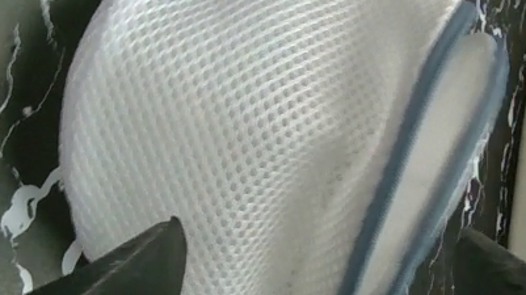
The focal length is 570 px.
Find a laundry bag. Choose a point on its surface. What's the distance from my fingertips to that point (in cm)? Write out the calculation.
Where the fingertips would meet: pixel (315, 235), depth ≈ 14.9 cm
Laundry bag: pixel (263, 119), depth ≈ 18.6 cm
Forward = object depth - fingertip depth = 18.6 - 14.9 = 3.7 cm
Right of the fingertips ≈ -1.8 cm
Down from the fingertips ≈ -3.3 cm
Total distance = sqrt(forward^2 + right^2 + down^2) = sqrt(3.7^2 + (-1.8)^2 + (-3.3)^2) = 5.3 cm
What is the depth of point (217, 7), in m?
0.194
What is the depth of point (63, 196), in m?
0.225
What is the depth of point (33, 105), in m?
0.214
